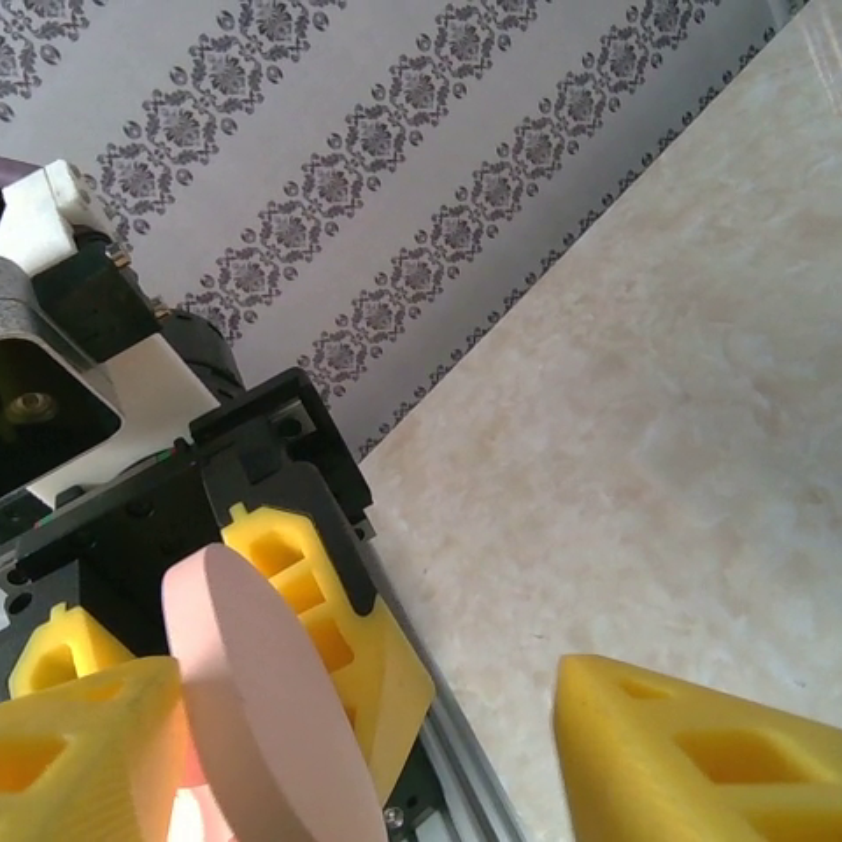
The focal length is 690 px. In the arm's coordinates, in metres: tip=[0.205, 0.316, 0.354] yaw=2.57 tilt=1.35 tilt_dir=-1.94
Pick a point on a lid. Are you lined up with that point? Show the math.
Lid: at (267, 720)
Spot straight below the gripper: below the picture
Gap right in the picture ≈ -0.012 m
Gap up in the picture ≈ -0.004 m
Picture right, in the arm's axes = (cos(yaw), sin(yaw)) = (cos(2.57), sin(2.57)) = (-0.841, 0.541)
Picture up, in the arm's axes = (-sin(yaw), cos(yaw)) = (-0.541, -0.841)
Move = gap right × picture right + gap up × picture up = -0.012 × (-0.841, 0.541) + (-0.004) × (-0.541, -0.841) = (0.012, -0.003) m
New position = tip + move = (0.205, 0.316) + (0.012, -0.003) = (0.217, 0.313) m
Length of the move = √(0.012² + (-0.003)²) = 0.012 m
Lined up (within 0.02 m)? 0.012 < 0.02, so yes
